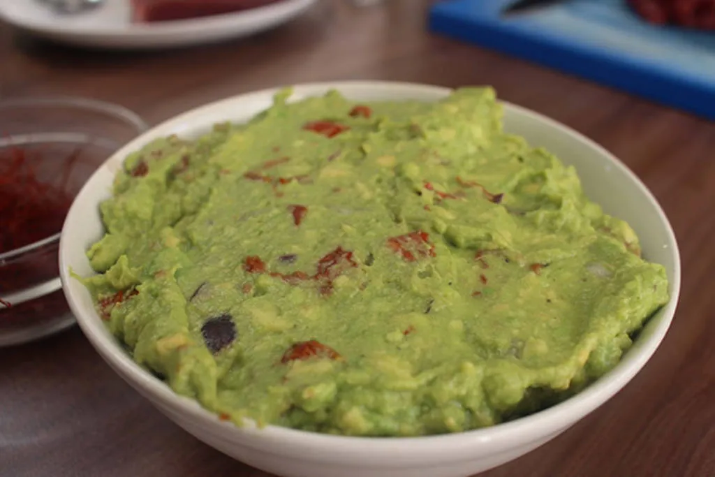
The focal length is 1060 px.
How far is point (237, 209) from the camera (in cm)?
34.9
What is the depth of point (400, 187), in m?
0.354
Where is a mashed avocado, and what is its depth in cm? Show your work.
Position in the image: (368, 268)
Edge pixels: (89, 251), (664, 285)
Span in the image = √((664 - 89)² + (285 - 251)²) = 576 px
Actual span ≈ 17.5 cm
Distance from the camera = focal length · actual span / span in the image = 1060 · 17.5 / 576 = 32.2 cm
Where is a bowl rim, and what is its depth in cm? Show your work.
Position in the image: (373, 445)
Edge pixels: (68, 299), (655, 347)
Span in the image = √((655 - 68)² + (347 - 299)²) = 589 px
Actual span ≈ 15.7 cm
Distance from the camera = focal length · actual span / span in the image = 1060 · 15.7 / 589 = 28.3 cm
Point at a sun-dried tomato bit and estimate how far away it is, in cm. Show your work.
Position in the image: (308, 352)
Edge pixels: (283, 354), (336, 351)
Span in the image = √((336 - 283)² + (354 - 351)²) = 53 px
Actual span ≈ 1.5 cm
Distance from the camera = focal length · actual span / span in the image = 1060 · 1.5 / 53 = 30.0 cm
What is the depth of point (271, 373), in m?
0.288
